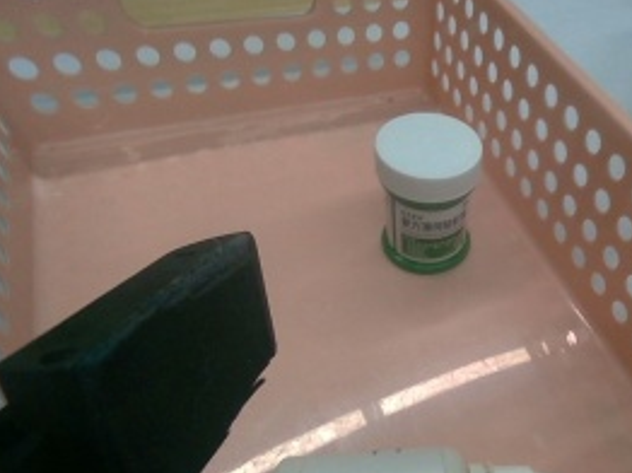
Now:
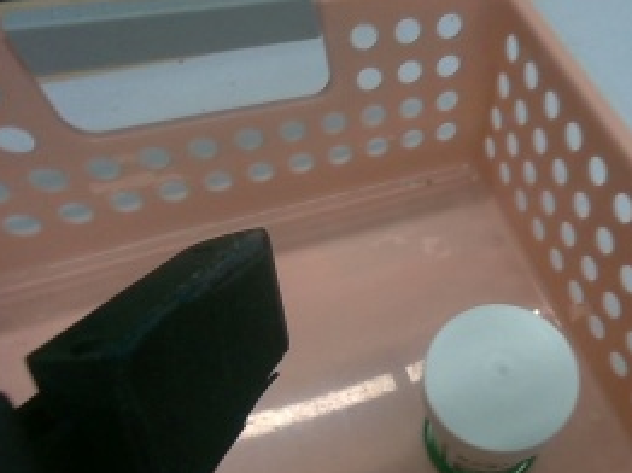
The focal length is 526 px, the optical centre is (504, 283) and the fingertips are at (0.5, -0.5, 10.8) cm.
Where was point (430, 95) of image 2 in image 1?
[388, 23]
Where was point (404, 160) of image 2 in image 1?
[370, 79]
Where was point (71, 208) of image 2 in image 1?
[121, 89]
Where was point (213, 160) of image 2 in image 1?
[227, 60]
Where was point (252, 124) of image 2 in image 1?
[256, 31]
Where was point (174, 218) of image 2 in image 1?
[197, 109]
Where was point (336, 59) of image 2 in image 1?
out of view
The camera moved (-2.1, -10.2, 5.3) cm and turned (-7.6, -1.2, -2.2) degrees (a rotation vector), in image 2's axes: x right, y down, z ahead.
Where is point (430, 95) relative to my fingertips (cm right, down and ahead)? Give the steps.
In image 1: (388, 23)
Lens distortion: small
Corrected for the turn = (388, 23) rotated by (7.6, 1.2, 2.2) degrees = (403, -74)
Shift in y = -74 − 95 = -169 px
Pixels from centre = -74 − 283 = -357 px
Depth = (focal length × move down − pixels from centre × move ahead) / shift = (526 × (-10.2) − (-357) × 5.3) / (-169) = (-5365.2 − (-1892.1)) / (-169) = -3473.1 / (-169) = 20.6 cm
Right of the camera = (x − centre x) × depth / focal length = (430 − 504) × 20.6 / 526 = -2.9 cm
Down from the camera = (y − centre y) × depth / focal length = (95 − 283) × 20.6 / 526 = -7.4 cm
From the fingertips = (right, down, depth) − fingertips = (-2.9, -7.4, 20.6) − (0.5, -0.5, 10.8) = (-3.4, -6.9, 9.8) cm
Between the fingers? no
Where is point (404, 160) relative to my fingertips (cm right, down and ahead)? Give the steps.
In image 1: (370, 79)
Lens distortion: small
Corrected for the turn = (370, 79) rotated by (7.6, 1.2, 2.2) degrees = (383, -10)
Shift in y = -10 − 160 = -170 px
Pixels from centre = -10 − 283 = -293 px
Depth = (focal length × move down − pixels from centre × move ahead) / shift = (526 × (-10.2) − (-293) × 5.3) / (-170) = (-5365.2 − (-1552.9)) / (-170) = -3812.3 / (-170) = 22.4 cm
Right of the camera = (x − centre x) × depth / focal length = (404 − 504) × 22.4 / 526 = -4.3 cm
Down from the camera = (y − centre y) × depth / focal length = (160 − 283) × 22.4 / 526 = -5.2 cm
From the fingertips = (right, down, depth) − fingertips = (-4.3, -5.2, 22.4) − (0.5, -0.5, 10.8) = (-4.8, -4.7, 11.6) cm
Between the fingers? no
